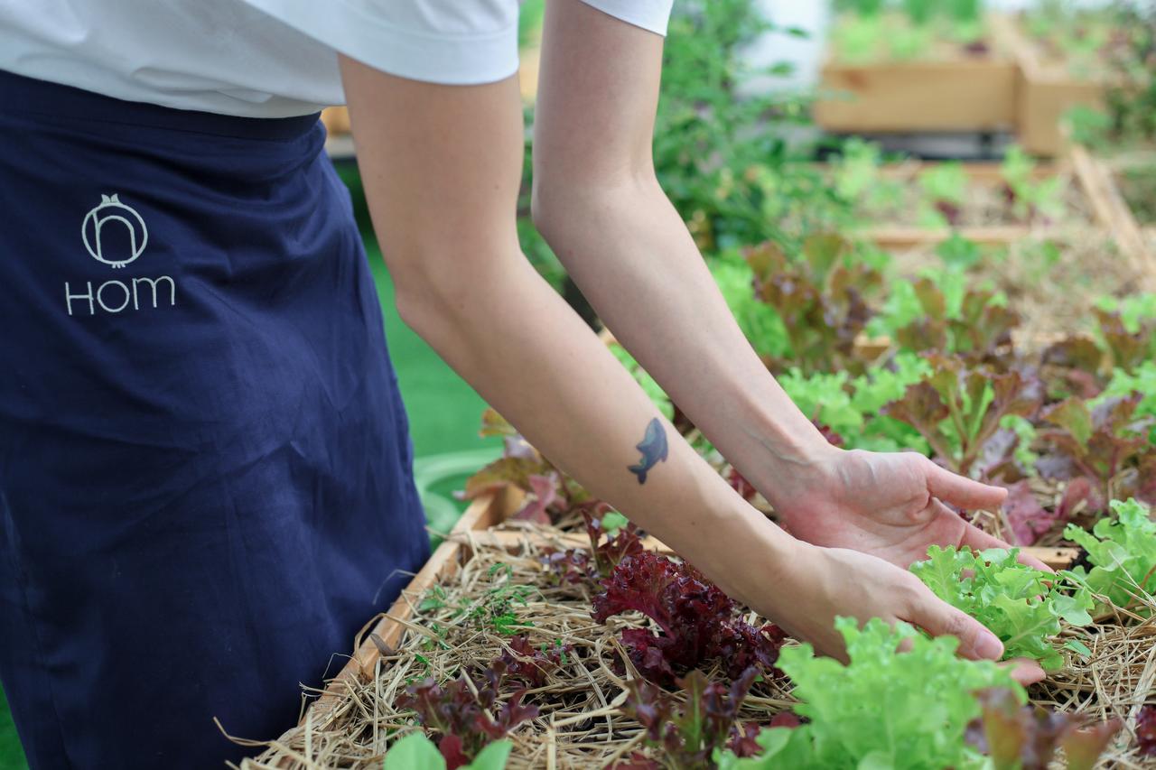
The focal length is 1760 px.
the wooden planter box at (918, 95) camera distance - 4.93 m
